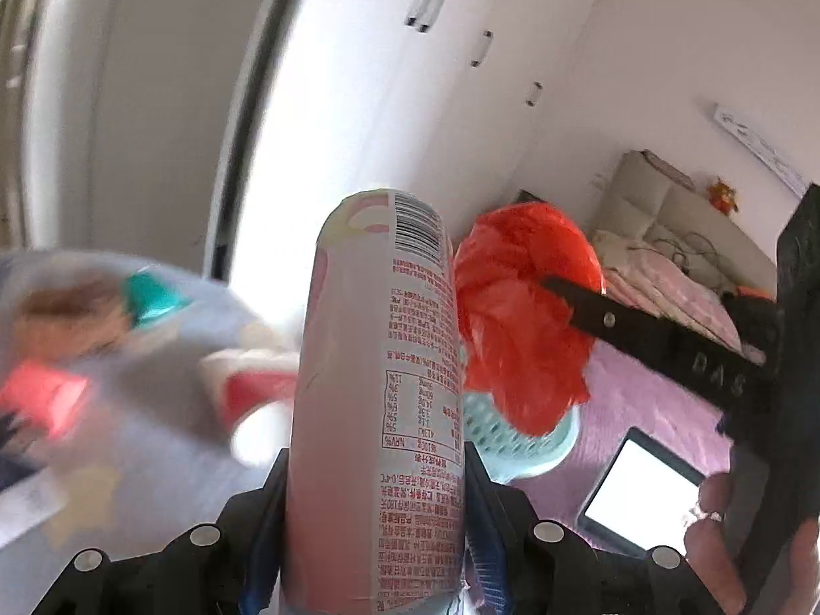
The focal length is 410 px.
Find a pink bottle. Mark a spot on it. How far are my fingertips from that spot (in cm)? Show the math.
Where the fingertips would meet: at (379, 461), depth ≈ 13.1 cm
Pink bottle: at (380, 407), depth ≈ 9.1 cm
Forward = object depth - fingertip depth = 9.1 - 13.1 = -4.0 cm
Right of the fingertips ≈ 0.0 cm
Down from the fingertips ≈ -2.3 cm
Total distance = sqrt(forward^2 + right^2 + down^2) = sqrt((-4.0)^2 + 0.0^2 + (-2.3)^2) = 4.6 cm
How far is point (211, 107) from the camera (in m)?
0.505
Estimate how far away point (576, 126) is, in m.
1.815
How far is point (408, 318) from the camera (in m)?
0.104
